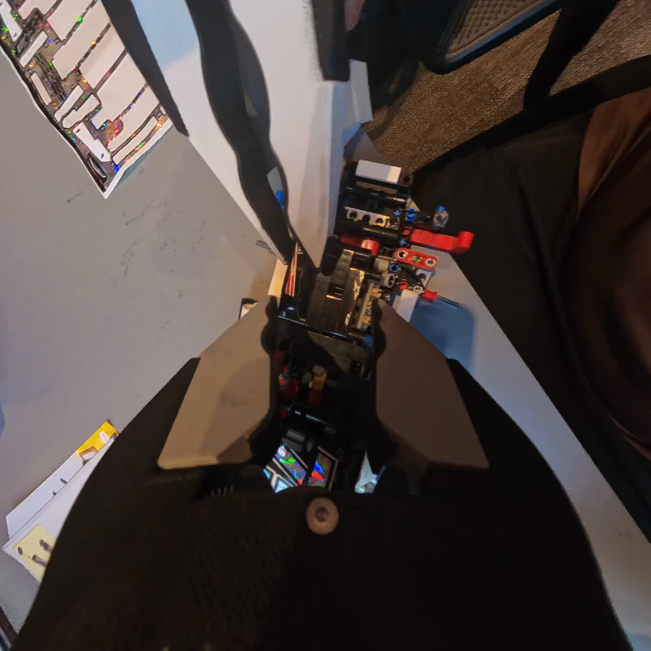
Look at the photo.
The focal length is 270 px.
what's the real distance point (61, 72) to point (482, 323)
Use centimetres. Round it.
37 cm

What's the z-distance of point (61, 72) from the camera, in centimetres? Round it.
21 cm

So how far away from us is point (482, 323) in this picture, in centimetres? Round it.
17 cm

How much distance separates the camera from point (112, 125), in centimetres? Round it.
21 cm

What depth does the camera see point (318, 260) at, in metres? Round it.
0.12 m

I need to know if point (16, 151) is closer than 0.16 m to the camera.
no

